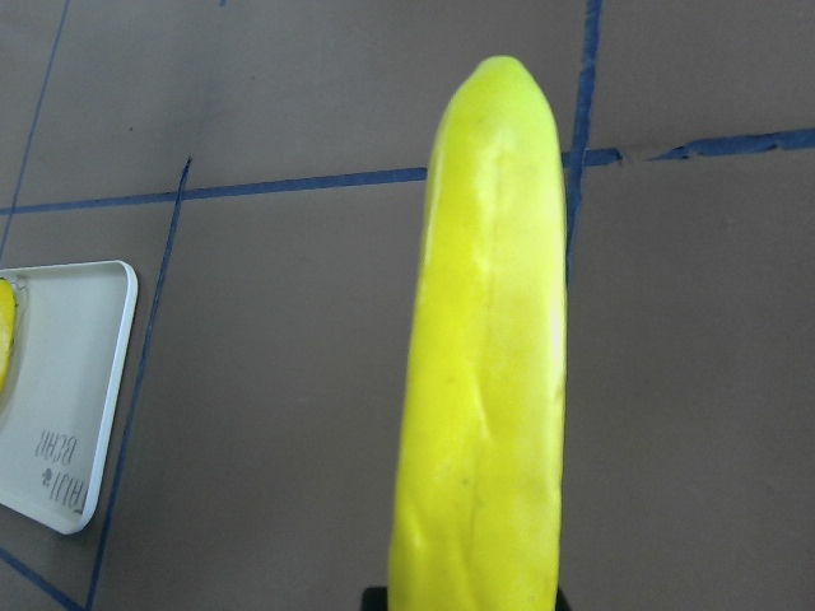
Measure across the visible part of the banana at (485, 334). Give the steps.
Physical size ~ 2.9 cm
Endpoints: (413, 331), (564, 338)
Size in pixels = sqrt((564 - 413)**2 + (338 - 331)**2) = 151 px
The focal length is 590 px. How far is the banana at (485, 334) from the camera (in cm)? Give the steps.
Distance = focal length * physical size / size in pixels = 590 * 2.9 / 151 = 11.3 cm
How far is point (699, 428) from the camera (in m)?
0.283
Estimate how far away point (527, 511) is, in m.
0.104
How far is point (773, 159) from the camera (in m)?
0.288
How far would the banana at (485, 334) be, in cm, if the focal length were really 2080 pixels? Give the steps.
Distance = focal length * physical size / size in pixels = 2080 * 2.9 / 151 = 39.9 cm
